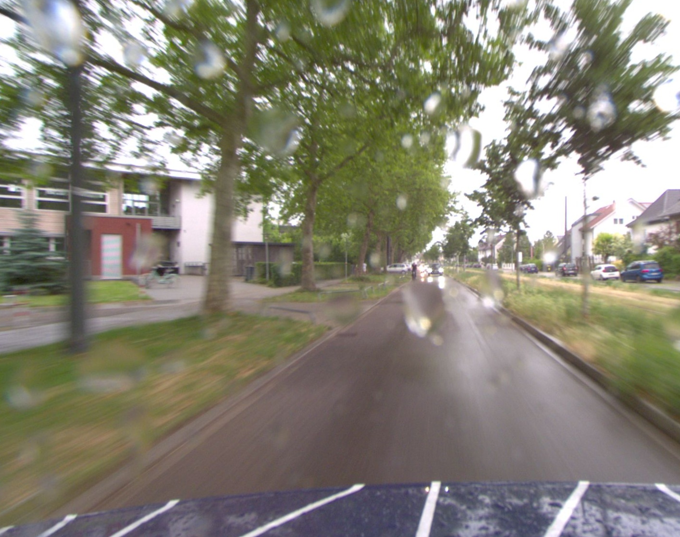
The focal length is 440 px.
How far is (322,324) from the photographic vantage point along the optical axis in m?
12.3

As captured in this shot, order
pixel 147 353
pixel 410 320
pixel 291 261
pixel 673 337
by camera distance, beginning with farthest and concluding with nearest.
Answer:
1. pixel 291 261
2. pixel 410 320
3. pixel 147 353
4. pixel 673 337

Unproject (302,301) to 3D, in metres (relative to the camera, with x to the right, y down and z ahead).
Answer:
(-1.22, 1.30, 18.23)

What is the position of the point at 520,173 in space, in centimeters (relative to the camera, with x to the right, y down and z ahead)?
(615, -321, 1376)

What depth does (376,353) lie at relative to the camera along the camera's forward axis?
825 cm

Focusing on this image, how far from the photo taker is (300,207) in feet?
89.8

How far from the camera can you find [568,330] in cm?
787

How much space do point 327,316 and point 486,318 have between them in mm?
4894

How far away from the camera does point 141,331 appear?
1076 centimetres

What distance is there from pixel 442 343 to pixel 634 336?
3677mm

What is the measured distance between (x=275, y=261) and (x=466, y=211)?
19415mm

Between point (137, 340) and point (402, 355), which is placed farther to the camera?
point (137, 340)

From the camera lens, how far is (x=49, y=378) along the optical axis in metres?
7.12

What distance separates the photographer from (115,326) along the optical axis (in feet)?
41.6

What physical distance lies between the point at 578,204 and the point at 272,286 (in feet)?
73.8

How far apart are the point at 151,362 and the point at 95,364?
892 millimetres

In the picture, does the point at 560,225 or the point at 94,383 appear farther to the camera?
the point at 560,225

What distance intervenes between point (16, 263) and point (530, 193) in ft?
67.2

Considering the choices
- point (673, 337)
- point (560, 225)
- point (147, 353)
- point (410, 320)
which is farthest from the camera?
point (560, 225)

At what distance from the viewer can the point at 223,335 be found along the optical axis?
31.7 ft

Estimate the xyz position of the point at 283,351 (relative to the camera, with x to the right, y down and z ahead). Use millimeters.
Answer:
(-910, 1537, 8521)

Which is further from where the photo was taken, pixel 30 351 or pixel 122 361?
pixel 30 351

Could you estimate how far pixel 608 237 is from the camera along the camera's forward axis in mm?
48379
